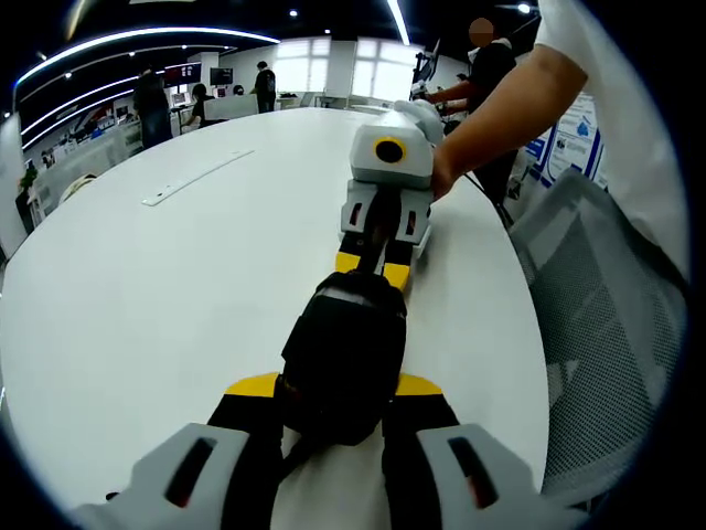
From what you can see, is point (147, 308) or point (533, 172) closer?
point (147, 308)

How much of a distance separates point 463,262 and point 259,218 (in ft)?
0.843

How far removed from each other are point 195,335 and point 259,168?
35.3 centimetres

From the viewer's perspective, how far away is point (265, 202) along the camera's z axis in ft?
0.990

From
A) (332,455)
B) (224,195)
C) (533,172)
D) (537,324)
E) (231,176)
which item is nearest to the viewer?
(332,455)

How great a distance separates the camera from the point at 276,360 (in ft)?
0.487

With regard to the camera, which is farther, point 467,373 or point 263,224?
point 263,224

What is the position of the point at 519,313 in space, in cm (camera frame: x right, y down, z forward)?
(19.8, 5.0, 20.5)

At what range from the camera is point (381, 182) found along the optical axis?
0.214 meters

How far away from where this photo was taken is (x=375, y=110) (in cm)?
257.0

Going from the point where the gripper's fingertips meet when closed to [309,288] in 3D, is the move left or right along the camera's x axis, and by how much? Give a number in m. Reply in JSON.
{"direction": "left", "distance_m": 0.033}

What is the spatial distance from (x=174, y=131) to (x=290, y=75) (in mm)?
3576

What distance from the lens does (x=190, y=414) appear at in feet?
0.346

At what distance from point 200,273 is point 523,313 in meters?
0.348

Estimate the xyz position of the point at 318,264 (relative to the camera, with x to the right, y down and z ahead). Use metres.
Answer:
(-0.025, -0.004, 0.224)

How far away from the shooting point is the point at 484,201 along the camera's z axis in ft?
1.426

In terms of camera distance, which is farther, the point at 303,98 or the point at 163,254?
the point at 303,98

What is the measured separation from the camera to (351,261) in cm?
19.1

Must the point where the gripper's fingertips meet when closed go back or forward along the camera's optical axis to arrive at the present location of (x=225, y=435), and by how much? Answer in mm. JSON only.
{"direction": "back", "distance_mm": 62}

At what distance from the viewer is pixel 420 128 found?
0.169 metres

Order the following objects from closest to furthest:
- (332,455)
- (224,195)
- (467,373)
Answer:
(332,455), (467,373), (224,195)

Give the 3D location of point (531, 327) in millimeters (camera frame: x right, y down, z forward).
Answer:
(209, 65, 191)

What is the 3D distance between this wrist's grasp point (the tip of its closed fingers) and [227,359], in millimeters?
90

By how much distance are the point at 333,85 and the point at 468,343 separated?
236.71 inches

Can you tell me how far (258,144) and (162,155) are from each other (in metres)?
0.339

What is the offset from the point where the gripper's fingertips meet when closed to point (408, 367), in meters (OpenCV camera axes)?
(0.044, 0.014, 0.041)

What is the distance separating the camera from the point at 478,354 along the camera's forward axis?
0.166 metres
